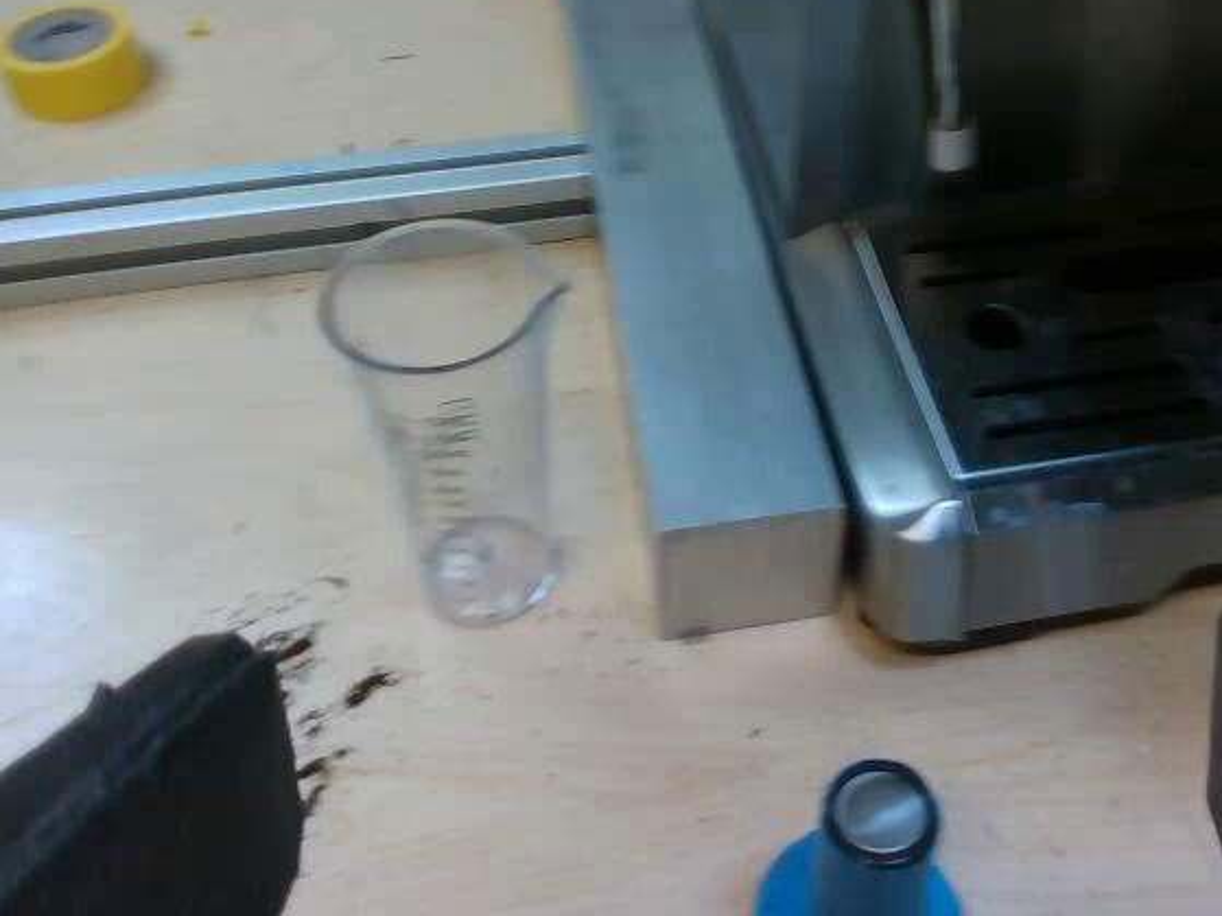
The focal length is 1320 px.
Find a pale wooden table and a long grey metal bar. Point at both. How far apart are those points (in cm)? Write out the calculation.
Pale wooden table: at (219, 523), depth ~ 41.8 cm
Long grey metal bar: at (700, 302), depth ~ 41.4 cm
Gap in the image plane ~ 16.6 cm
Depth gap = 41.8 - 41.4 = 0.4 cm
Straight-line distance = sqrt(gap in the image plane**2 + depth gap**2) = sqrt(16.6**2 + 0.4**2) = 16.6 cm
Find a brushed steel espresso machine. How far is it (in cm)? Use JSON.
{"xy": [1028, 523], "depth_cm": 35.1}
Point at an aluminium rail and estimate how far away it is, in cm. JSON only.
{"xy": [285, 195], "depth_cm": 48.3}
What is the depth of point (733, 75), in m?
0.487
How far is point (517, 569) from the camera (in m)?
0.380
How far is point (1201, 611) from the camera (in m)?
0.393
